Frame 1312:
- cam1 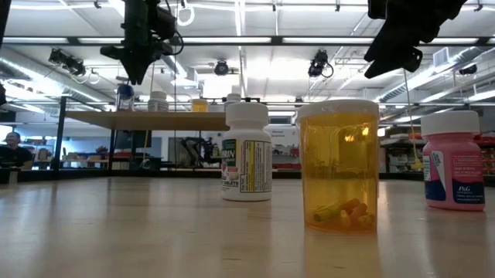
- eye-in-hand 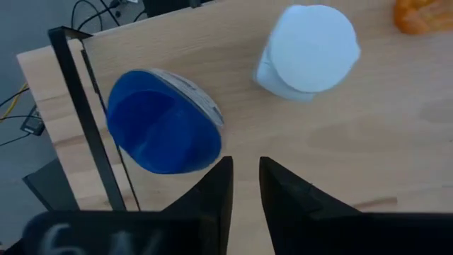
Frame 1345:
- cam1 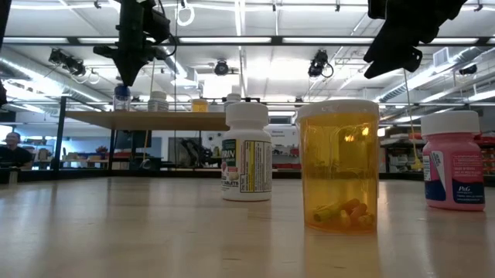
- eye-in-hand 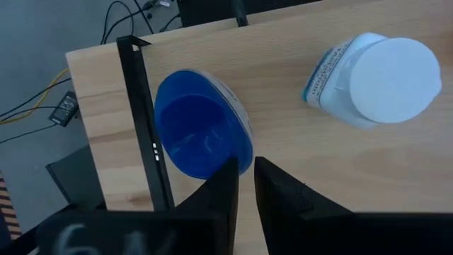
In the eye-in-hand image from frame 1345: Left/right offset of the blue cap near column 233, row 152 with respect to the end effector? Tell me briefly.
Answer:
Best guess: 0.3 inches left.
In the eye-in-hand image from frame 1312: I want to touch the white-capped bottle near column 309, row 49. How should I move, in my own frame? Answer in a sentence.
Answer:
The move is 1.0 inches right, 2.1 inches up and 0.5 inches forward.
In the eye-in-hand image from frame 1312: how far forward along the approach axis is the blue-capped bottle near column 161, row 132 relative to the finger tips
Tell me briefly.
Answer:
Around 0.4 inches to go.
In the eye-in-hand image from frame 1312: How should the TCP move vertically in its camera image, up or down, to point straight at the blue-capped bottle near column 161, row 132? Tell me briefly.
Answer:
Up, in its own frame.
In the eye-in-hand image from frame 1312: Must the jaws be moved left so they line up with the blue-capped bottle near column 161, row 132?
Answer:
yep
